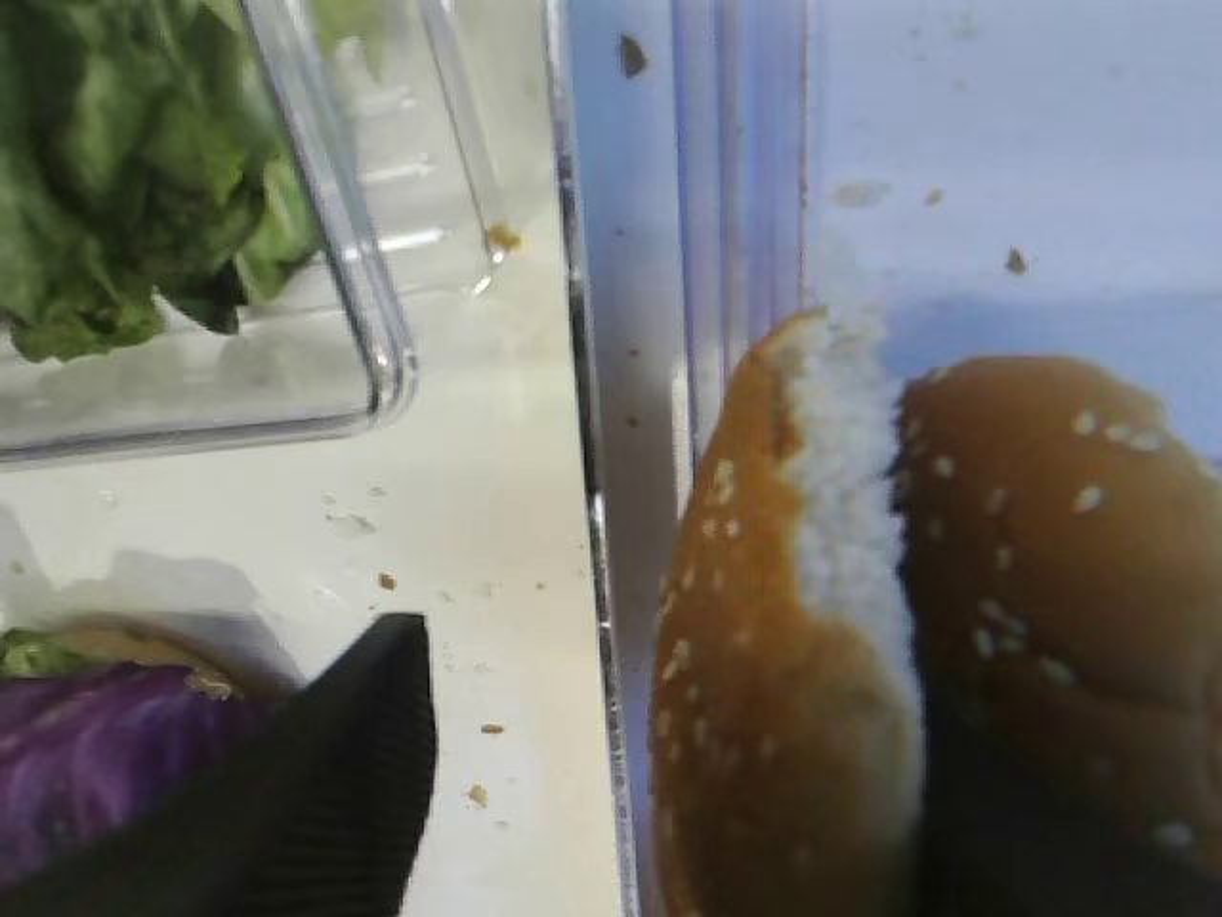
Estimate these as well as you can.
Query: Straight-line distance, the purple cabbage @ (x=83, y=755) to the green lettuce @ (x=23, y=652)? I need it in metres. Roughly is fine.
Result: Taking depth into account, the purple cabbage @ (x=83, y=755) and the green lettuce @ (x=23, y=652) are 0.04 meters apart.
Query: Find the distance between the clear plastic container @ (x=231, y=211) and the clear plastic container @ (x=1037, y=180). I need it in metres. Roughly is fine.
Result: The 3D distance between the clear plastic container @ (x=231, y=211) and the clear plastic container @ (x=1037, y=180) comes to 0.13 meters.
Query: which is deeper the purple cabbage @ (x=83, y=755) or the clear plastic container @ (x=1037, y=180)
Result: Given the purple cabbage @ (x=83, y=755) and the clear plastic container @ (x=1037, y=180), the farther one from the lens is the purple cabbage.
